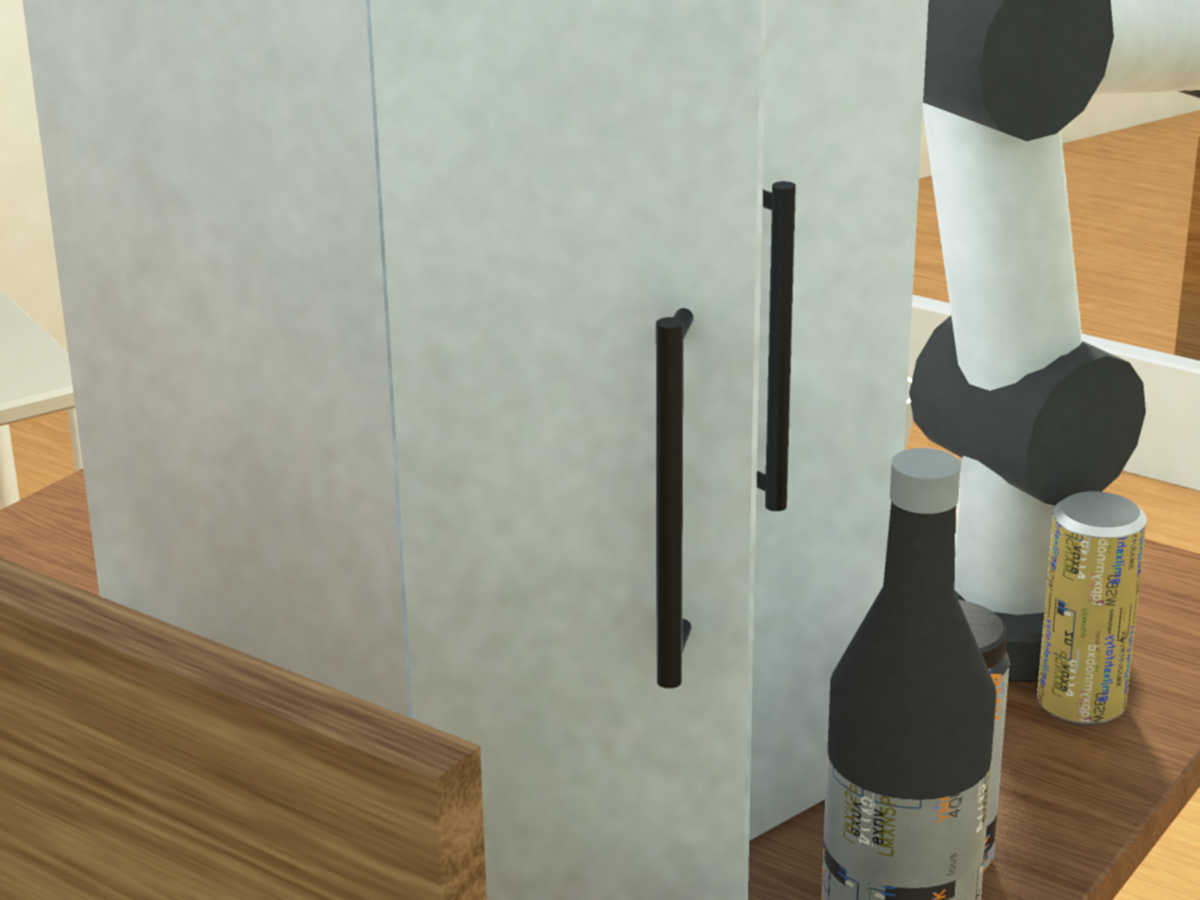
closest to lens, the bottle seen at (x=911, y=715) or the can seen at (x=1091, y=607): The bottle.
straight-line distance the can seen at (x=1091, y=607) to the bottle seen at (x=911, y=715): 0.33 m.
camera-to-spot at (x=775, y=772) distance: 1.21 m.
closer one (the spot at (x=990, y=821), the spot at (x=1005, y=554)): The spot at (x=990, y=821).
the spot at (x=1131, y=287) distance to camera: 4.28 m.
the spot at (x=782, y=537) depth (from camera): 1.15 m.
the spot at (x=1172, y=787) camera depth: 1.26 m.
